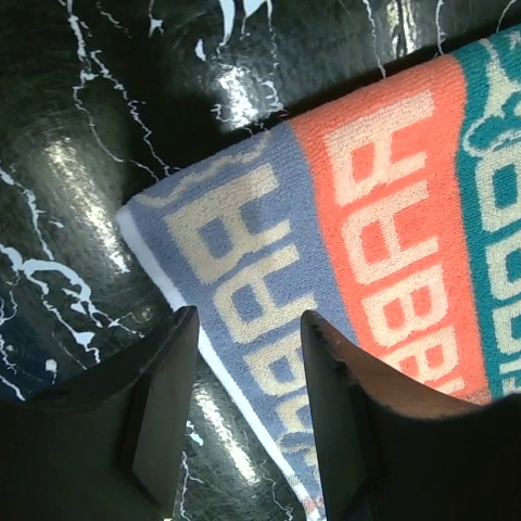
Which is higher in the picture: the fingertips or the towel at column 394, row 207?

the towel at column 394, row 207

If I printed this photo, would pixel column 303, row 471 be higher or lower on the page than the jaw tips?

lower

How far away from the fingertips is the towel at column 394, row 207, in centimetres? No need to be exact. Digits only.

8

